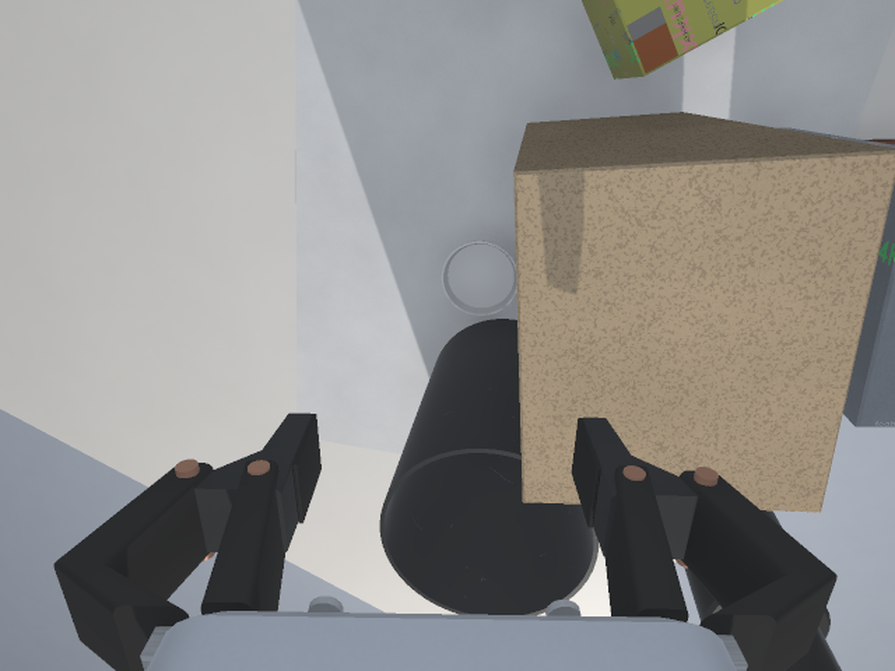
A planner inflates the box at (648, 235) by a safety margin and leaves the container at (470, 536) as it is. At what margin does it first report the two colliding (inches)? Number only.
1
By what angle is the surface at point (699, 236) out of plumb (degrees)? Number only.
90
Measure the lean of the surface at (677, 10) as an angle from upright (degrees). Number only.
90
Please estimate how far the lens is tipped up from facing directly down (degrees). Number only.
25
